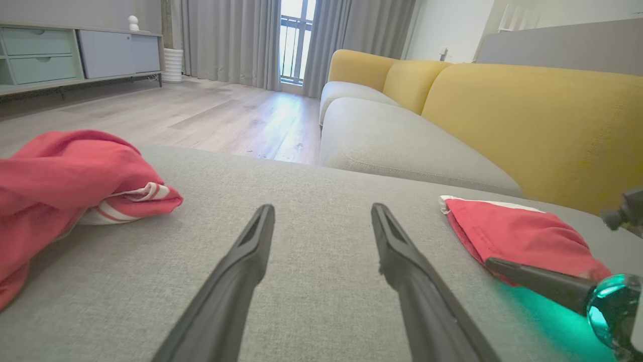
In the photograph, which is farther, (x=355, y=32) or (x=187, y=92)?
(x=355, y=32)

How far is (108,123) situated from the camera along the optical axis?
145.1cm

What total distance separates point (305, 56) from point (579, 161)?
353.9cm

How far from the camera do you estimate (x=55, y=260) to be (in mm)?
193

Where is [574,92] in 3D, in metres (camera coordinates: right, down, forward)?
(0.694, -0.273, 0.636)

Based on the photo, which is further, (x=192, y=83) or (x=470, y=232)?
(x=192, y=83)

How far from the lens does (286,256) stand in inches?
9.26

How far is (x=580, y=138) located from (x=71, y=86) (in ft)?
10.132

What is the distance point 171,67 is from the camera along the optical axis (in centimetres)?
271.5

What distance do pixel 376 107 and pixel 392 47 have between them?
261.2 cm

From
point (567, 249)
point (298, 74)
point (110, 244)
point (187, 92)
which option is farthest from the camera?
point (298, 74)

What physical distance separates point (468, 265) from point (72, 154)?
0.405m

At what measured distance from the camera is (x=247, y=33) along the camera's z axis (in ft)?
10.655

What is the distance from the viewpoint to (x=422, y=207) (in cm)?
36.0

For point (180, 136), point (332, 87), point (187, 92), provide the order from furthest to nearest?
point (187, 92)
point (332, 87)
point (180, 136)

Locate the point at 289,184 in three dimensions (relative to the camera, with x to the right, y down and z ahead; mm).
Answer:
(-47, -11, 363)

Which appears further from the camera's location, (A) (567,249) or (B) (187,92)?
(B) (187,92)

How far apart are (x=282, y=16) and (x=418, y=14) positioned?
1.750 meters

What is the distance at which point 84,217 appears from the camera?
226 mm

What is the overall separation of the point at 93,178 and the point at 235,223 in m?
0.126

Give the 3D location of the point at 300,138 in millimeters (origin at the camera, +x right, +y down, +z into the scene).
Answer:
(-159, -401, 1830)

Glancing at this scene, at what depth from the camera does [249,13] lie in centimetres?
314.0

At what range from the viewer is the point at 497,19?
151.5 cm
